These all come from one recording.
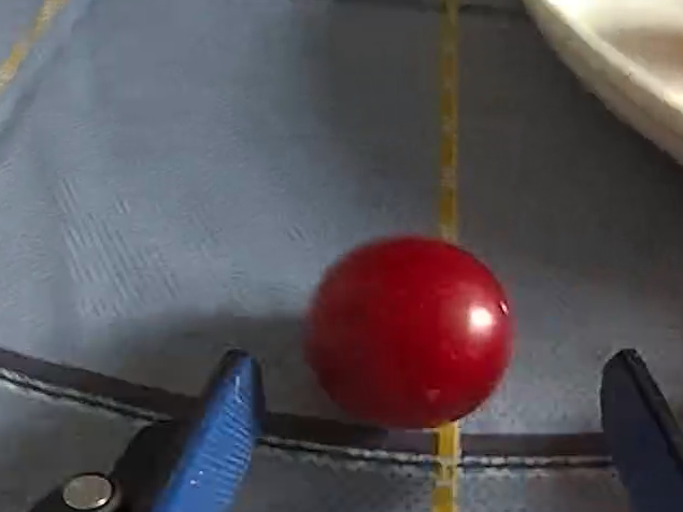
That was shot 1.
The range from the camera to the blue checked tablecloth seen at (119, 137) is 0.182 m.
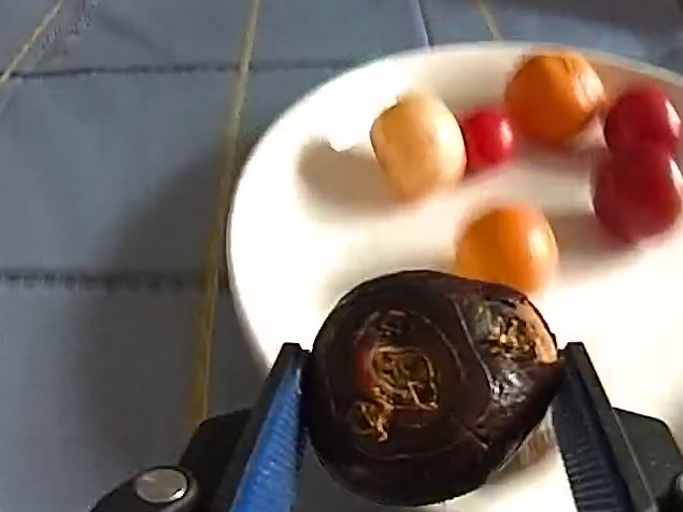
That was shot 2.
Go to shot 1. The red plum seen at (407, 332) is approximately 0.039 m in width.
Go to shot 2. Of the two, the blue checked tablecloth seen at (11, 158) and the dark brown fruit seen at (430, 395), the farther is the blue checked tablecloth.
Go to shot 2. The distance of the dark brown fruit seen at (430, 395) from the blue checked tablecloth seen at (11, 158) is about 0.285 m.
